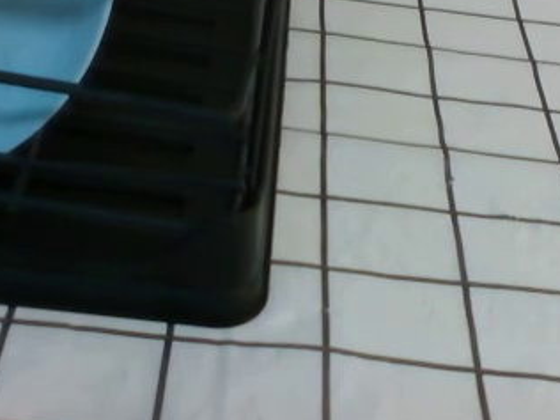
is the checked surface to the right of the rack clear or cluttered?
It's clear, with nothing sitting on it.
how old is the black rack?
Can't tell its age from a photo.
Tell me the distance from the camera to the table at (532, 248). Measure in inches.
Its depth is about 17 inches.
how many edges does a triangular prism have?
9
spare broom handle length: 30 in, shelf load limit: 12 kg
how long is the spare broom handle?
30 in
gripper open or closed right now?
can't tell, no gripper in view
